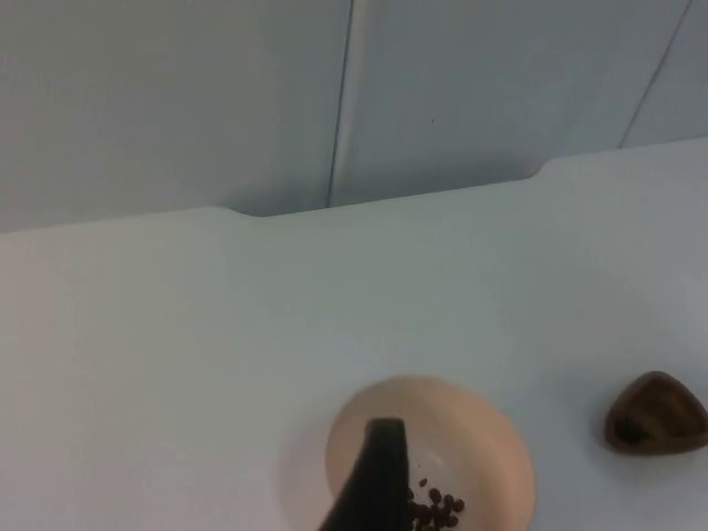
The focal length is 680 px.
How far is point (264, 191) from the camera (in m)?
0.727
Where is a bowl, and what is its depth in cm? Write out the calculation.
Location: (466, 447)
Endpoints: (422, 502), (455, 386)
Apparent span = √((455 - 422)² + (502 - 386)²) = 121 px
Actual span ≈ 9.1 cm
Depth = focal length · actual span / apparent span = 680 · 9.1 / 121 = 51.1 cm
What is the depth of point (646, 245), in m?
0.765
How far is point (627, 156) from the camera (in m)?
0.885
